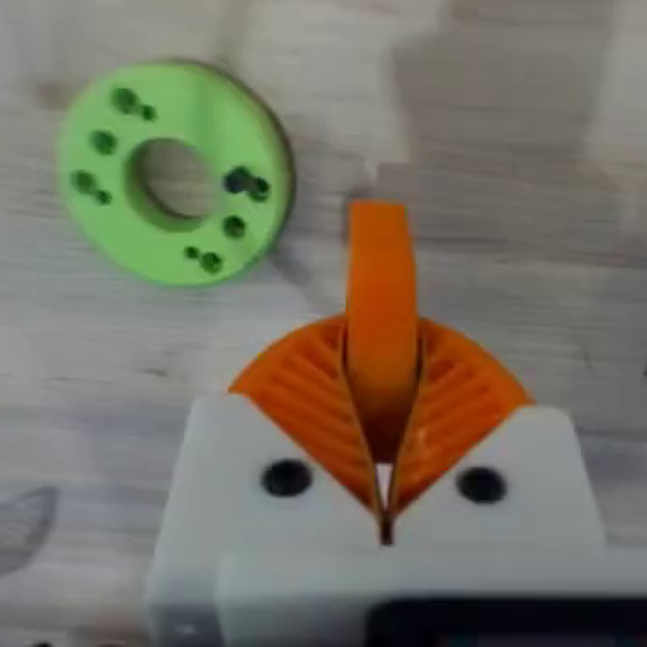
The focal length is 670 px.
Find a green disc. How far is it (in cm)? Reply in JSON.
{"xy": [158, 102], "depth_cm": 24.8}
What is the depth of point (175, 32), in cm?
25.6
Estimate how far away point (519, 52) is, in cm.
25.3
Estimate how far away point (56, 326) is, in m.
0.317
